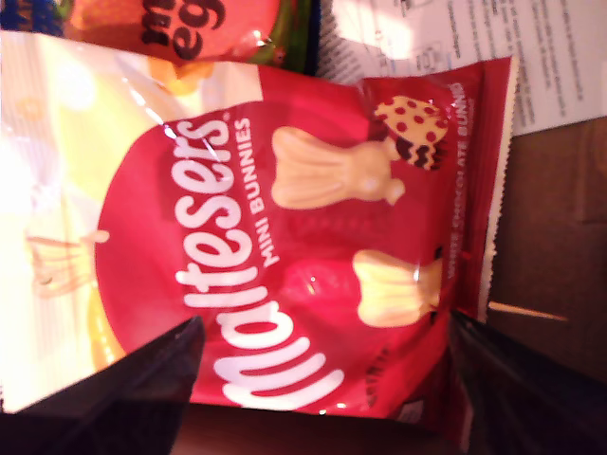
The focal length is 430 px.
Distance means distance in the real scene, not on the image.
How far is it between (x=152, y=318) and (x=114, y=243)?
2.4 centimetres

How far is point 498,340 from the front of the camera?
10.8cm

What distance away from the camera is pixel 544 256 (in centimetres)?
13.3

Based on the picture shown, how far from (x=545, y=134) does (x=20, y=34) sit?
0.503 feet

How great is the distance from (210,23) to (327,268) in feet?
0.28

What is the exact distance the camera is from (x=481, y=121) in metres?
0.13

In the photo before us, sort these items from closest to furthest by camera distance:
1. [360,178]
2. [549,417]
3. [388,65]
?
[549,417] < [360,178] < [388,65]

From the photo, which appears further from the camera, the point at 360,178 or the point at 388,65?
the point at 388,65

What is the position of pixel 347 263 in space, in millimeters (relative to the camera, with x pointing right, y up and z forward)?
(10, -8, 116)

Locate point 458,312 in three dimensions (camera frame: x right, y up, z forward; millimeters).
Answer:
(44, -24, 128)

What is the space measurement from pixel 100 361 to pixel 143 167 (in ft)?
0.18

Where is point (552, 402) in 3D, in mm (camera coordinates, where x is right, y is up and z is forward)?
(47, -33, 84)

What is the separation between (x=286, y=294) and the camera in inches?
4.58

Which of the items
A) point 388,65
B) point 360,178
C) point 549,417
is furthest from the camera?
point 388,65

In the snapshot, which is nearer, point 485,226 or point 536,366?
point 536,366

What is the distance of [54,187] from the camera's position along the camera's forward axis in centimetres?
12.2

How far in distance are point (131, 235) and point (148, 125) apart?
3.2 centimetres

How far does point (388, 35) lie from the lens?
0.15m

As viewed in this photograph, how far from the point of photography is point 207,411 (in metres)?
0.13

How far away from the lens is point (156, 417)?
103 millimetres

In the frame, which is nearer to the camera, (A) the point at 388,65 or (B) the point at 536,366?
(B) the point at 536,366

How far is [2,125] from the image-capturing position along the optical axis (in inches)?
4.63

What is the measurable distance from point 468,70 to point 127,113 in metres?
0.10
